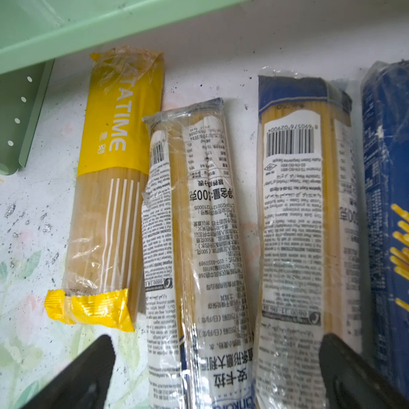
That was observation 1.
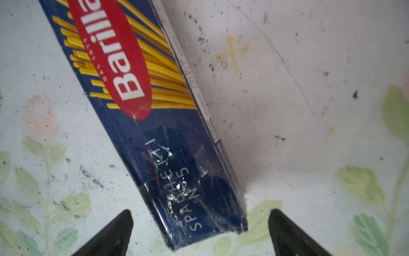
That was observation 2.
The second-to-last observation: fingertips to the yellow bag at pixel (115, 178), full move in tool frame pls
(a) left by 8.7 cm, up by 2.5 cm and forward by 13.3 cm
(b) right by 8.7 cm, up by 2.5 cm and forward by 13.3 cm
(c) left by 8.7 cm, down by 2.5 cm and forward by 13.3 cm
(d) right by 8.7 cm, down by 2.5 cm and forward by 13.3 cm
a
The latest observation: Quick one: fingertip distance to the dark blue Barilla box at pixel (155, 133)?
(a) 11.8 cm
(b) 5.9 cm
b
